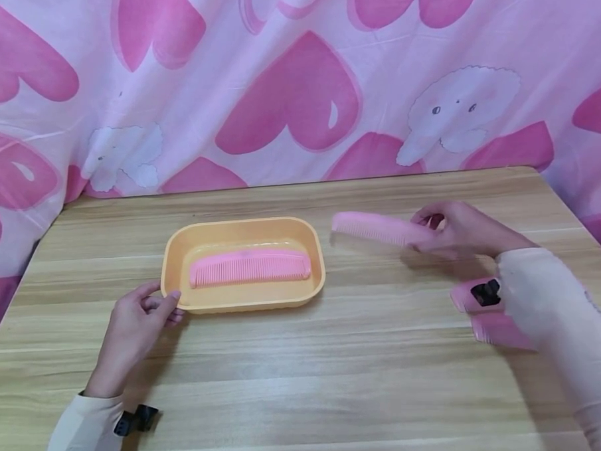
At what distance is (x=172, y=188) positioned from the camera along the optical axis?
0.61 metres

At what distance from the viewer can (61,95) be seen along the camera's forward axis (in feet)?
1.32

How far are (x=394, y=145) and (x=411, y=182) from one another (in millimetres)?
94

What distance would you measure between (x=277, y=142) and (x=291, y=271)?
25.9 cm

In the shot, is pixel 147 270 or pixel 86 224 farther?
pixel 86 224

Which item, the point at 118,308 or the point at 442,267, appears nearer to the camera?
the point at 118,308

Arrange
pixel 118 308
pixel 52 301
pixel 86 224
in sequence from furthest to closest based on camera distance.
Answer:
1. pixel 86 224
2. pixel 52 301
3. pixel 118 308

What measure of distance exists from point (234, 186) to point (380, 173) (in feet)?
0.99

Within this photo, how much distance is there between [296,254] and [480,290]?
10.33 inches

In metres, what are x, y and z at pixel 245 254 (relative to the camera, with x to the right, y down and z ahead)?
(-0.092, 0.055, 0.511)

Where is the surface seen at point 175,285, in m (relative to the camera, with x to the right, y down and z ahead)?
(-0.207, 0.110, 0.490)

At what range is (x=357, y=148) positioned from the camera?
1.966 ft

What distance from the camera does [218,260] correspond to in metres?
0.50

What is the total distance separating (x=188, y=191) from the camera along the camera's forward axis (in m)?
0.62

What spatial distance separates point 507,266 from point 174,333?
1.502 feet

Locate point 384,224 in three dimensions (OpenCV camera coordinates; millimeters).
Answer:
(137, -1, 530)

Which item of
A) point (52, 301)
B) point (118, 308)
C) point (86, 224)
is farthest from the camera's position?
point (86, 224)

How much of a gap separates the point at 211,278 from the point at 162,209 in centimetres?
22.2

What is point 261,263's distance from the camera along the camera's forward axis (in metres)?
0.50

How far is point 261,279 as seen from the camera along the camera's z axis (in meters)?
0.50

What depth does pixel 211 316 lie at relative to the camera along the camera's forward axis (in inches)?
18.51

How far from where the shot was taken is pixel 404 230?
52.6cm

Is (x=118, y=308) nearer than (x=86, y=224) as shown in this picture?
Yes
